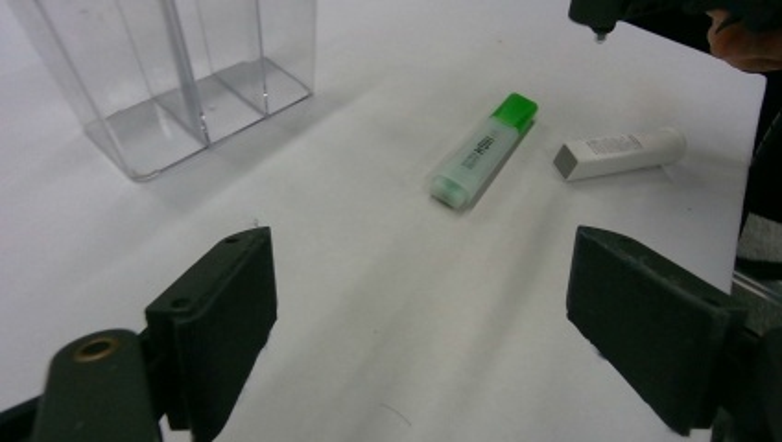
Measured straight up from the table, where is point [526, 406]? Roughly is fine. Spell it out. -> Zero centimetres.
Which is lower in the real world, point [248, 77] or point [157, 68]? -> Point [248, 77].
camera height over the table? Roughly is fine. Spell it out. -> Seventeen centimetres.
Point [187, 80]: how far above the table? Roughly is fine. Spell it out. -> Five centimetres.
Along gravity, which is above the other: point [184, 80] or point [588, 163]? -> Point [184, 80].
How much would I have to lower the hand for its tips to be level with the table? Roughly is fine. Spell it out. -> Eight centimetres.
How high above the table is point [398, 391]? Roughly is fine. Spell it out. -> Zero centimetres.
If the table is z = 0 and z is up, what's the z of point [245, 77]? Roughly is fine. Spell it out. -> Four centimetres.
